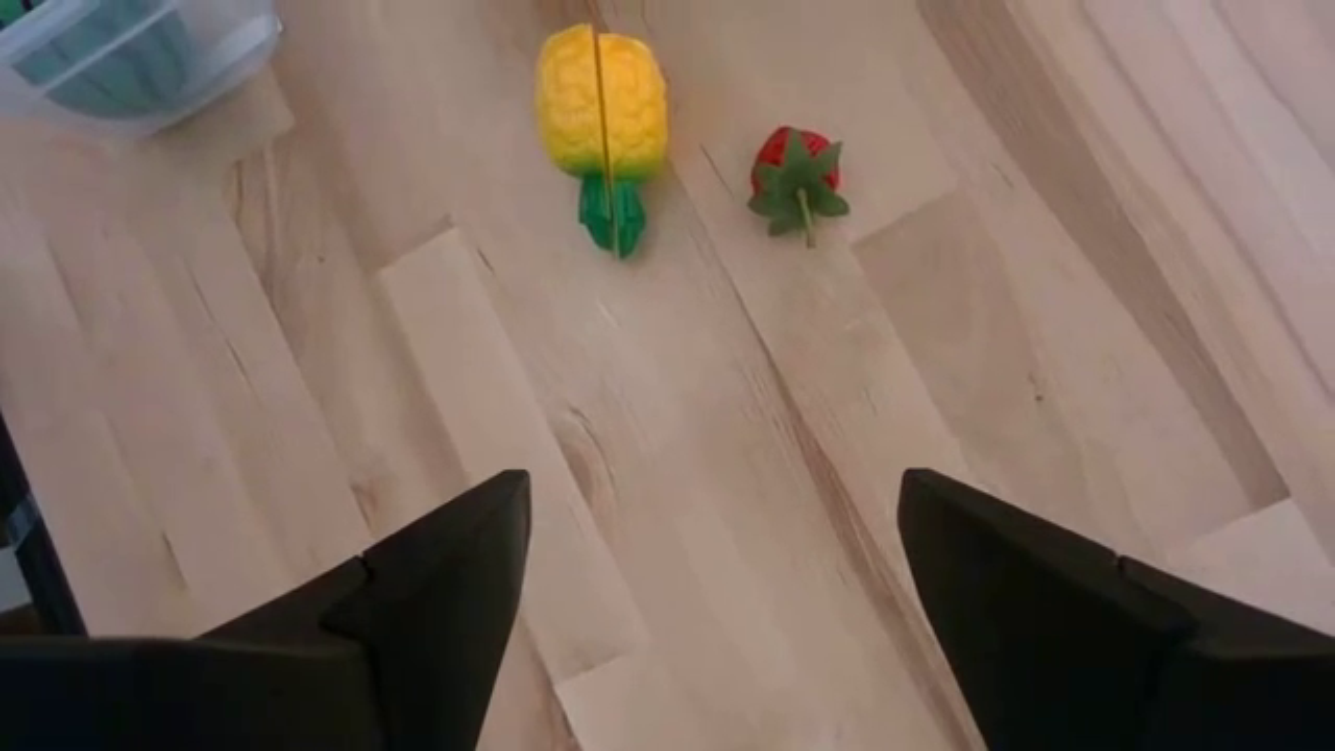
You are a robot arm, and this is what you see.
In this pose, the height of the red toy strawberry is 1.3 inches.
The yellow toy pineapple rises 1.8 inches from the tabletop.
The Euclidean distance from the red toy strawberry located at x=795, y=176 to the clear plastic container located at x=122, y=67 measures 10.2 inches.
